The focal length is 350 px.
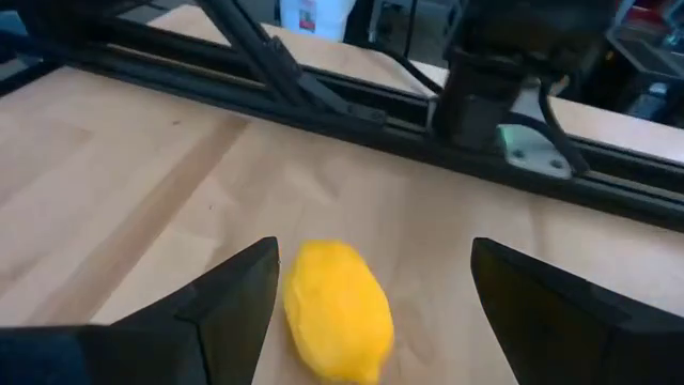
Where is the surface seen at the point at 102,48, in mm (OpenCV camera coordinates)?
(-223, -134, 316)

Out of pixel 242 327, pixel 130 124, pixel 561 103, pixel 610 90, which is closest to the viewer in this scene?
pixel 242 327

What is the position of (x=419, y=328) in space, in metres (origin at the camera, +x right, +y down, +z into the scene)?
(0.041, 0.073, 0.187)

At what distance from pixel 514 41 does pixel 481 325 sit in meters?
0.17

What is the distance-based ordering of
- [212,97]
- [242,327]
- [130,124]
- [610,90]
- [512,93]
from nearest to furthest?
1. [242,327]
2. [512,93]
3. [130,124]
4. [212,97]
5. [610,90]

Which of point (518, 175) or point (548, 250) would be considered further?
point (518, 175)

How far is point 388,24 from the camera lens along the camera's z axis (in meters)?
2.42

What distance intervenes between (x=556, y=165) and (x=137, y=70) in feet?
1.20

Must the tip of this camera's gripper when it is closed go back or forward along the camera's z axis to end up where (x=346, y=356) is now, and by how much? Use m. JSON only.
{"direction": "forward", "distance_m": 0.029}

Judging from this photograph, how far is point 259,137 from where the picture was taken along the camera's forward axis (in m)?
0.28

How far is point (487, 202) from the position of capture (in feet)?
0.87

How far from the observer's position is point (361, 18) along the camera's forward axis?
2.17 meters

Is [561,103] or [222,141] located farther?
[561,103]

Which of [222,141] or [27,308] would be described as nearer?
[27,308]

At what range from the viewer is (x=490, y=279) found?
0.09 metres

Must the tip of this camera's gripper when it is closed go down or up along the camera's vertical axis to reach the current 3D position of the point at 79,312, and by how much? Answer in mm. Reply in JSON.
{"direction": "down", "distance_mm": 40}

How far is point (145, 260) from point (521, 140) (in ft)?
0.92

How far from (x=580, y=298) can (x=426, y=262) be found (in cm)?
15.1

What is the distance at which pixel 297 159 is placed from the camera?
27.0 cm

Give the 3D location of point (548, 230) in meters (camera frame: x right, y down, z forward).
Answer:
(0.151, 0.027, 0.253)

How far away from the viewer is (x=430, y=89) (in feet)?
1.23

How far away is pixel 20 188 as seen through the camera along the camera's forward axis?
0.21m

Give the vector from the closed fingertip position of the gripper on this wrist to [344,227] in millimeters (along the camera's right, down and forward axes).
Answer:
(-10, 4, 120)

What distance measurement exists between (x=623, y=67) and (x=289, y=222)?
1.96 m

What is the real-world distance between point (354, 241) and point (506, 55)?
6.03 inches

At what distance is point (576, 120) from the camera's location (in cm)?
36.5

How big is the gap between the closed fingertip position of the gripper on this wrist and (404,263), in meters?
0.11
